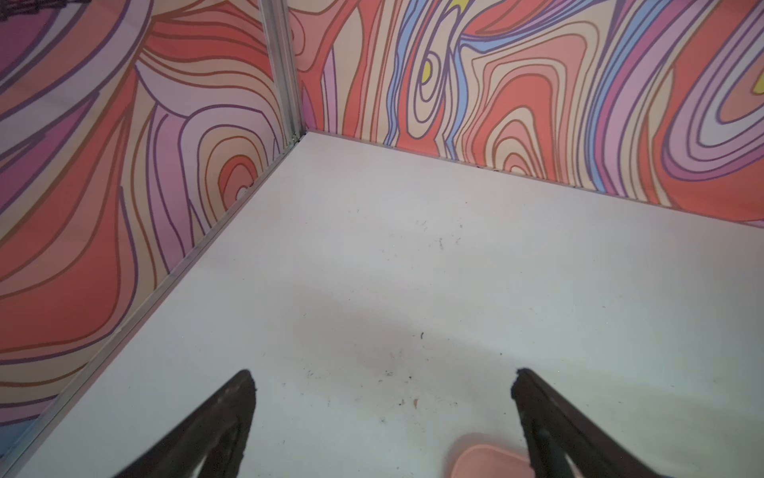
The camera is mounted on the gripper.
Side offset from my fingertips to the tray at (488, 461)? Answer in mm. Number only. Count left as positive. -92
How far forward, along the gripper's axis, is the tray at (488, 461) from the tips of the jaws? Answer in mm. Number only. 64
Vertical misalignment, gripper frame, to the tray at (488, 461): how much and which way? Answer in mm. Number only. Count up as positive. -182
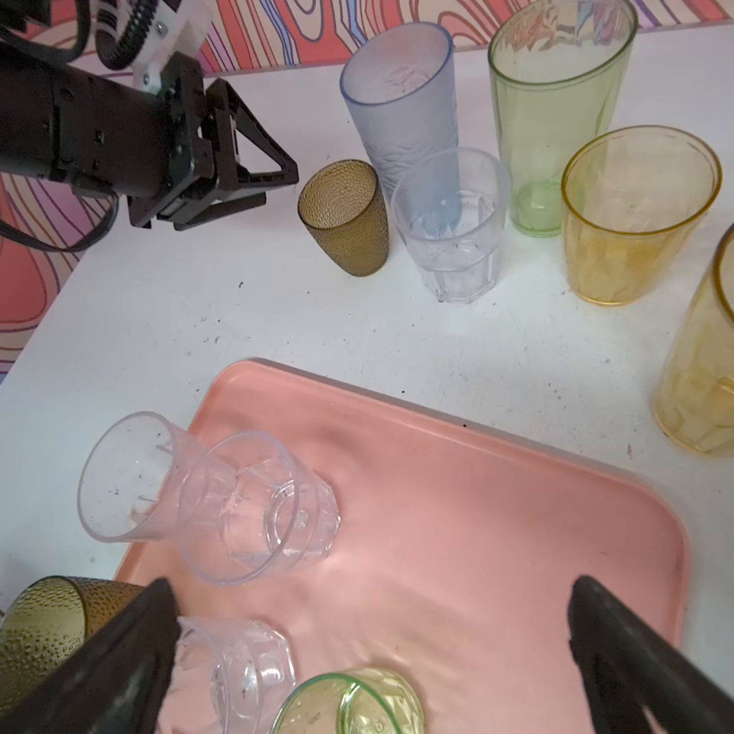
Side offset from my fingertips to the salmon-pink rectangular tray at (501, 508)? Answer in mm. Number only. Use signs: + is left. -96
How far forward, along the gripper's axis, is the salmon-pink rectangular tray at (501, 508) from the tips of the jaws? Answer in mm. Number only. 148
